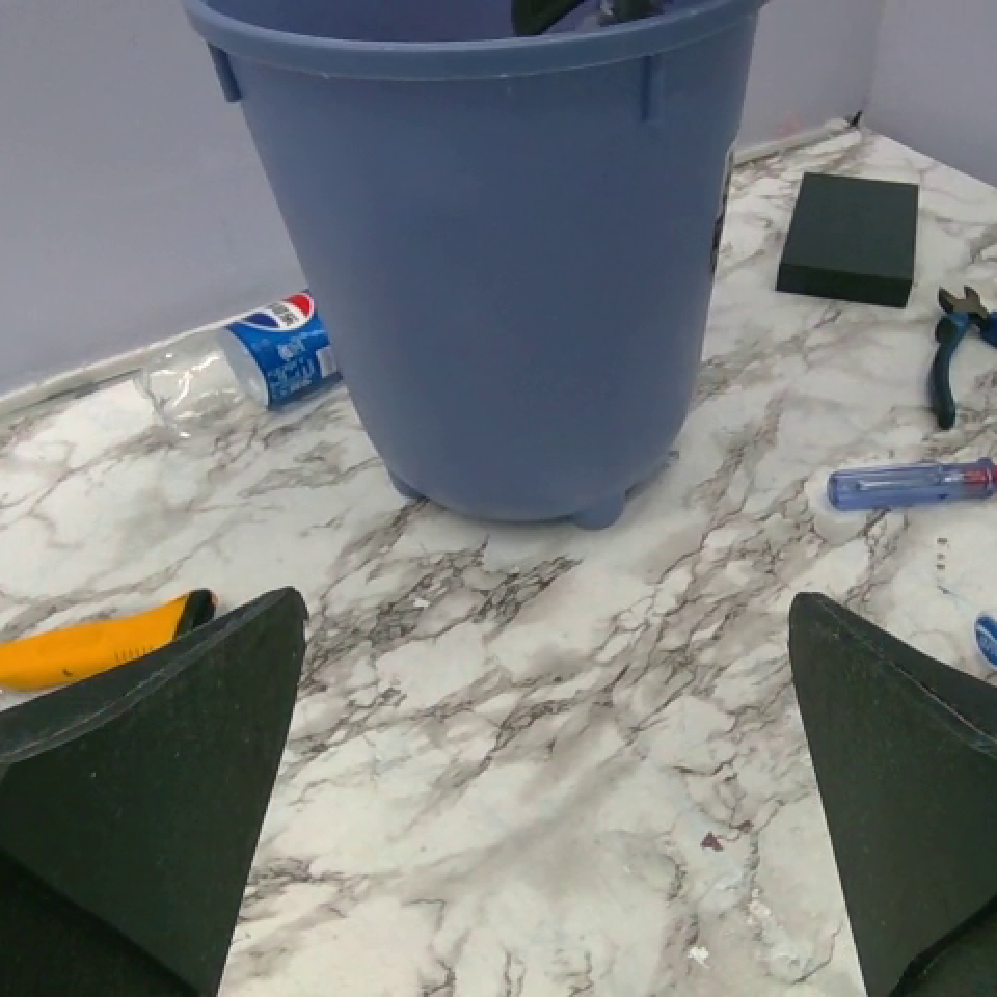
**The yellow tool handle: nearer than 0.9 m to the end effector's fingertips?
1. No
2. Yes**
2

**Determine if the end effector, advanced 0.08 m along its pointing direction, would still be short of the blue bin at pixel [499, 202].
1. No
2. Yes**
2

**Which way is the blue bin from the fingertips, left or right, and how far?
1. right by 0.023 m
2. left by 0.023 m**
2

